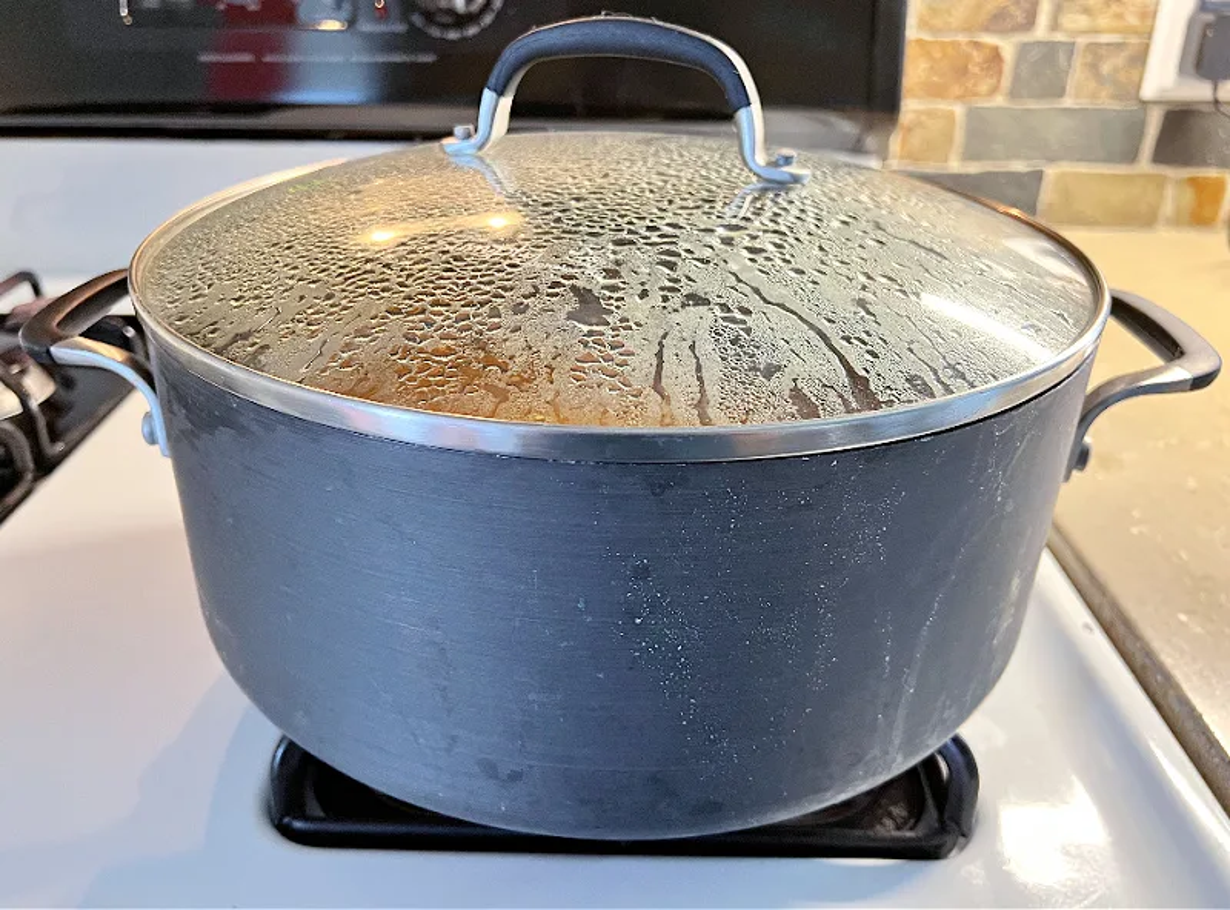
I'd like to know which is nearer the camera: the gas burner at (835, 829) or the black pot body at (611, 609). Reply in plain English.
The black pot body, I think.

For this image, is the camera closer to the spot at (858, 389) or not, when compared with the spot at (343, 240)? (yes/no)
yes

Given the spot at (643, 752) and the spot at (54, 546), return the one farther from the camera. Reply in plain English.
That's the spot at (54, 546).

